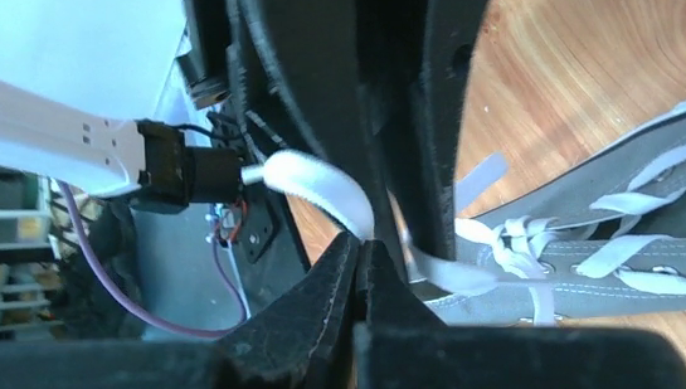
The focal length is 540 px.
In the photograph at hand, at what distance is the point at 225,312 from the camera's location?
2.173ft

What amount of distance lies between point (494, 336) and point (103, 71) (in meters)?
0.888

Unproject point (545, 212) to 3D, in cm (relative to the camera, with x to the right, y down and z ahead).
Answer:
(10.0, 0.9, 26.0)

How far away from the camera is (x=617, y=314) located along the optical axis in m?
0.225

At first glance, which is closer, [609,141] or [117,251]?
[609,141]

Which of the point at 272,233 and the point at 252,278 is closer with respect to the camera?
the point at 272,233

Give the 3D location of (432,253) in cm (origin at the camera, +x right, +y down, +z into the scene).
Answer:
(2.9, 1.9, 17.6)

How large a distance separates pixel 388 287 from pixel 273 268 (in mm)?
470

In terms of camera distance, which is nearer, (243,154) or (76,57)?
(243,154)

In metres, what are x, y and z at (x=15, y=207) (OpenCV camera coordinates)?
(-2.185, 0.082, 3.766)

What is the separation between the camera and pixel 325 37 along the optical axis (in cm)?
11.1

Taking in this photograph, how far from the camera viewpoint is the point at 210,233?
0.698 meters

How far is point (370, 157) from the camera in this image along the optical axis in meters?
0.143

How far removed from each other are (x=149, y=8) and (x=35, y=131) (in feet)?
1.353

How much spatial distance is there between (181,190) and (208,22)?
415mm

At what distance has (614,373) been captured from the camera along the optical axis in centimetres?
3.1

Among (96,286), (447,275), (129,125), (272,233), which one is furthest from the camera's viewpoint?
(96,286)

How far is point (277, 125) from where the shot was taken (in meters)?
0.162

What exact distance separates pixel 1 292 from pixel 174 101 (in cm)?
390.2

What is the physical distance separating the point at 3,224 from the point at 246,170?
3.882m

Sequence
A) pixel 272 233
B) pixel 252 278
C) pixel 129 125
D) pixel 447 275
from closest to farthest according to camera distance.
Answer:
pixel 447 275
pixel 129 125
pixel 272 233
pixel 252 278

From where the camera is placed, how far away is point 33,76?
79.1 centimetres

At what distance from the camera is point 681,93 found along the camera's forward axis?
9.46 inches
